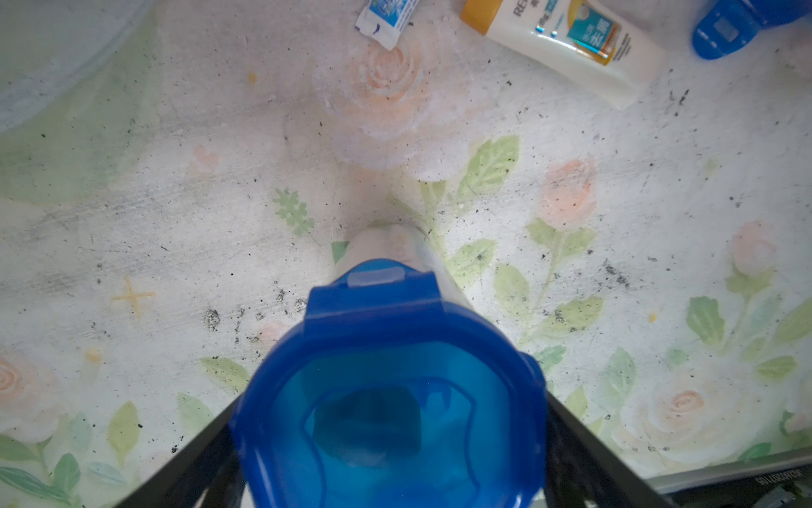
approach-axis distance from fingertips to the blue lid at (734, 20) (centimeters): 16
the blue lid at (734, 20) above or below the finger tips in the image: above
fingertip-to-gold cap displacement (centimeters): 5 to the right, 12 up and 14 forward
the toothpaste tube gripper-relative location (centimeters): 1 to the left, 12 up and 15 forward
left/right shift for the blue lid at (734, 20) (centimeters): 21 to the right
